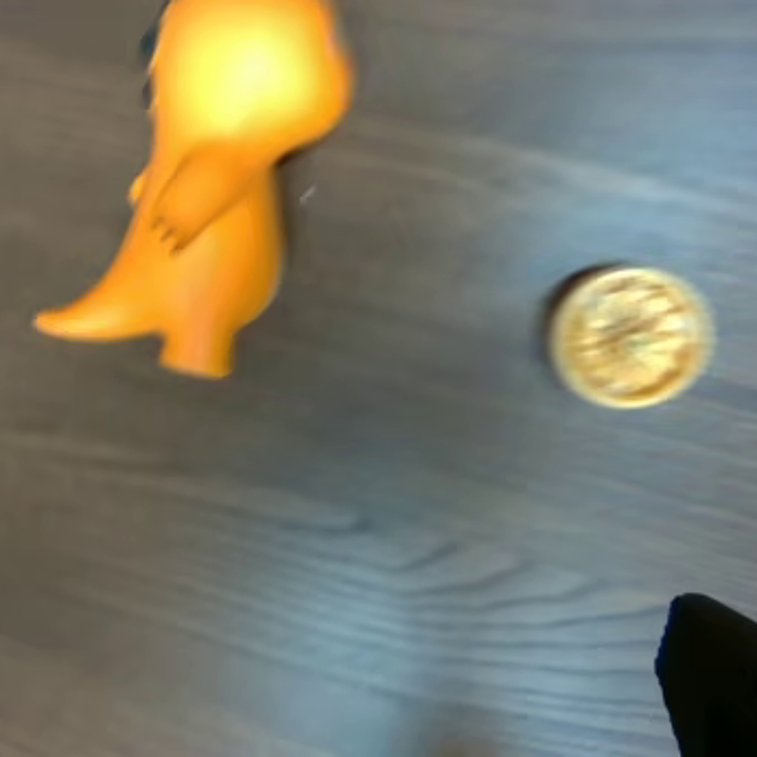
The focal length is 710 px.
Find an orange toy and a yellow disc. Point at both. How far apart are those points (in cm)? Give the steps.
Orange toy: pixel (252, 68), depth ≈ 22.6 cm
Yellow disc: pixel (631, 322), depth ≈ 24.8 cm
Offset across the image ≈ 15.3 cm
Depth offset = 24.8 − 22.6 = 2.2 cm
Distance = √(offset across the image² + depth offset²) = √(15.3² + 2.2²) = 15.5 cm
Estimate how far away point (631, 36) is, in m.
0.253
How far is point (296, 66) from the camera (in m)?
0.228
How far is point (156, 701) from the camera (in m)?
0.348
